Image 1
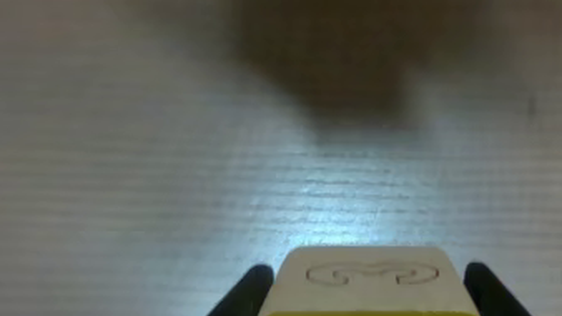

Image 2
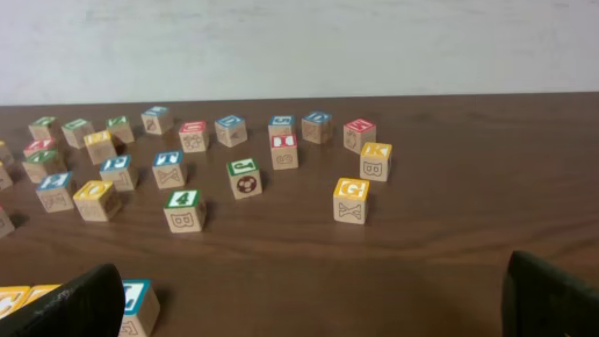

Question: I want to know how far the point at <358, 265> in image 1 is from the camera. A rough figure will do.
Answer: about 9 cm

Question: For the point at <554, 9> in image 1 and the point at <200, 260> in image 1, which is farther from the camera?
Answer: the point at <200, 260> in image 1

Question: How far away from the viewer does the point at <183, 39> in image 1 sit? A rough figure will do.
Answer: about 13 cm

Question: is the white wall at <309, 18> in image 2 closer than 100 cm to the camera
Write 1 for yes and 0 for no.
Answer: 1

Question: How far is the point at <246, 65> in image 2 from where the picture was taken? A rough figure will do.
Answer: about 60 cm

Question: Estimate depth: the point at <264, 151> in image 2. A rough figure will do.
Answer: about 48 cm

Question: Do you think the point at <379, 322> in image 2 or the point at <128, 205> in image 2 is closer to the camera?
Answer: the point at <379, 322> in image 2

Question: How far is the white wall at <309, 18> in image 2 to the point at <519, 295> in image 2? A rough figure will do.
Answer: about 53 cm

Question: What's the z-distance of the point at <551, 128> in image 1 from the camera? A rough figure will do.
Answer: about 13 cm

